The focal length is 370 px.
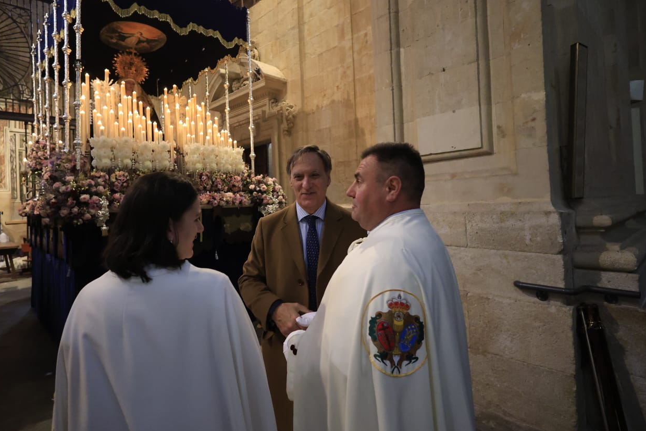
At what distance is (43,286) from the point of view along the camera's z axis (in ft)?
17.9

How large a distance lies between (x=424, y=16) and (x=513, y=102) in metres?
1.22

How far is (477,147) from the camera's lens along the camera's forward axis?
10.5ft

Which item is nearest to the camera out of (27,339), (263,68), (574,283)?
(574,283)

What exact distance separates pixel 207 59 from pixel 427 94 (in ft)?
16.1

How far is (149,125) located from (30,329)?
3.43m

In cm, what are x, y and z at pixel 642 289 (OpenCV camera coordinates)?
(221, 51, 274)

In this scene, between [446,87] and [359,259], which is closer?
[359,259]

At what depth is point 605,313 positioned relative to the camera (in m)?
2.70

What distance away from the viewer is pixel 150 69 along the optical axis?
6813mm

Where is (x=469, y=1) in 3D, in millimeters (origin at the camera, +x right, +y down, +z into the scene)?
(1257, -1850, 3200)

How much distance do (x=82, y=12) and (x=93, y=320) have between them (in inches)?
225

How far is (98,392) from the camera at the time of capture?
1133 mm

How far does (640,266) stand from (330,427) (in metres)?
2.72

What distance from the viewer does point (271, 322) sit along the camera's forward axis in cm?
200

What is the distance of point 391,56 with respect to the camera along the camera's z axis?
12.2ft

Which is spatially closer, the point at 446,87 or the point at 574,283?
the point at 574,283

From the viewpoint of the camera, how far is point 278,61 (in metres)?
8.12

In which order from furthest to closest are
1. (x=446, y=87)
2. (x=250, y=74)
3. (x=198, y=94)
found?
1. (x=198, y=94)
2. (x=250, y=74)
3. (x=446, y=87)

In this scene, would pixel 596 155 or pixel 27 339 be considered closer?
pixel 596 155

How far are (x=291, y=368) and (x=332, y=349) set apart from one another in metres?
0.23

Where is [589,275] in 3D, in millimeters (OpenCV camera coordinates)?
(1887, 424, 2767)

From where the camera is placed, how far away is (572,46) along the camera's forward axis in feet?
9.95
